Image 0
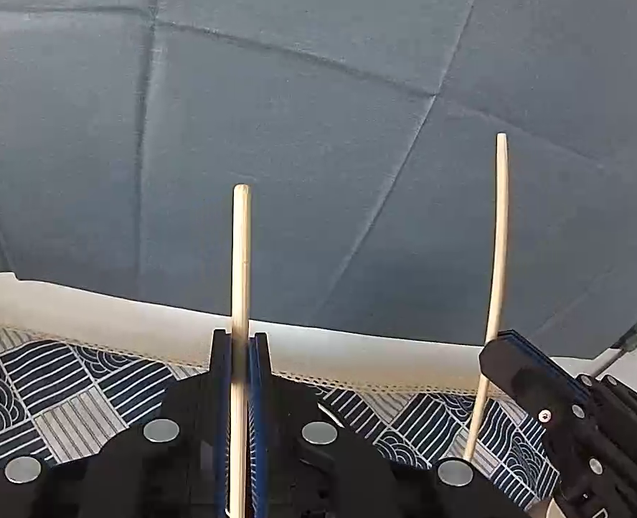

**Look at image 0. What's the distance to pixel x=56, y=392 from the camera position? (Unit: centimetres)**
35.7cm

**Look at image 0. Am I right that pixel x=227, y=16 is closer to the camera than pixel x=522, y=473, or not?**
yes

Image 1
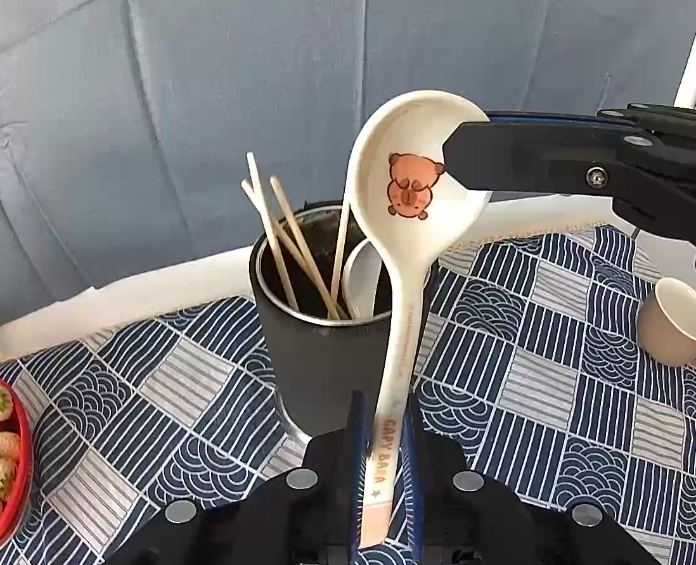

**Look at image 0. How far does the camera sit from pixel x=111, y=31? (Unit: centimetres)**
24.1cm

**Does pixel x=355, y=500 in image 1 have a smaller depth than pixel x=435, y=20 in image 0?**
yes

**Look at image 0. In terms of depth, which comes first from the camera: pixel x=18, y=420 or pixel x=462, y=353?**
pixel x=18, y=420

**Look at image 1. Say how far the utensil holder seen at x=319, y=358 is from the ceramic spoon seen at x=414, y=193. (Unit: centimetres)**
12.2cm

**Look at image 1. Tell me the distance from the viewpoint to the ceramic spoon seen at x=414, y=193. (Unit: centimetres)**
10.3cm

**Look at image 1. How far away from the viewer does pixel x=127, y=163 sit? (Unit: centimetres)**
32.8cm

